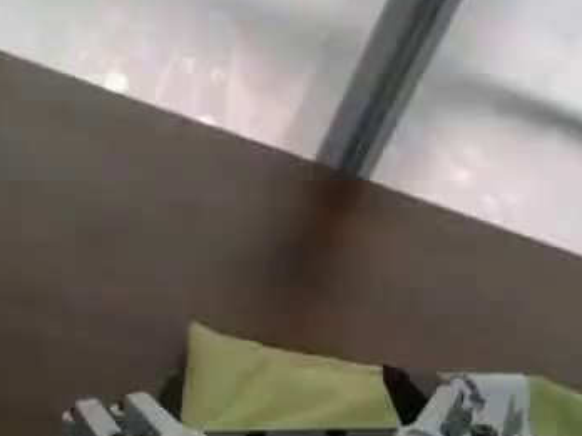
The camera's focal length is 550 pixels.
Prompt: between the surface at (251, 112) and the surface at (529, 318) which is further from camera
Response: The surface at (251, 112).

Prompt: Please estimate how far the surface at (251, 112) lies from the surface at (420, 19).
Response: Roughly 28.5 centimetres.

Prompt: Range to the surface at (500, 22)?
Response: Roughly 83.7 centimetres.

Prompt: Need depth of the surface at (420, 19) from the camera.
Response: Roughly 83.5 centimetres.

Prompt: Give me the depth of the surface at (9, 381).
Response: Roughly 29.4 centimetres.

Prompt: How far into the scene is the surface at (112, 25), counting from the camera?
Response: Roughly 81.1 centimetres.

